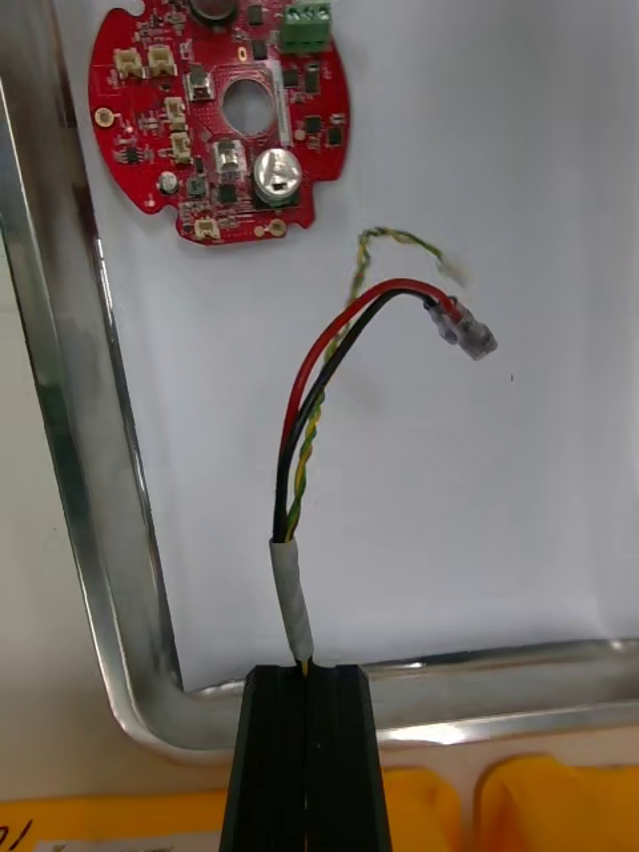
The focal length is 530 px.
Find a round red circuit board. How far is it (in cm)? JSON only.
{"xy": [220, 121], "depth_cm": 18.5}
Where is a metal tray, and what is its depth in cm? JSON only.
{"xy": [80, 466], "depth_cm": 19.3}
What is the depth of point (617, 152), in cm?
19.6
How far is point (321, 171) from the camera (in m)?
0.19
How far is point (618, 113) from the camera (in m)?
0.19
